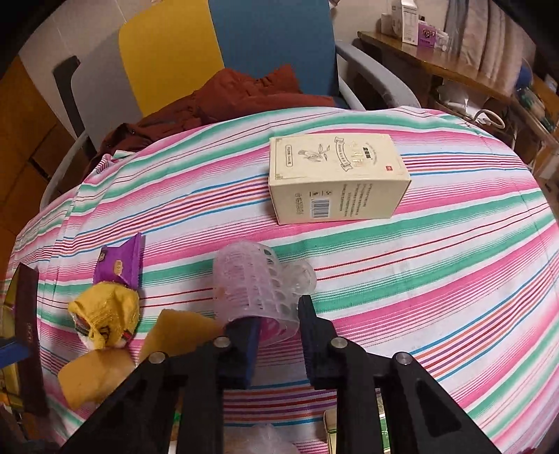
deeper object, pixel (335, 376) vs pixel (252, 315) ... Pixel (252, 315).
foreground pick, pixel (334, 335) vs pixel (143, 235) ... Pixel (334, 335).
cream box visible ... Yes.
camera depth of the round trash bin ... Round trash bin not visible.
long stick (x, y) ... Long stick not found.
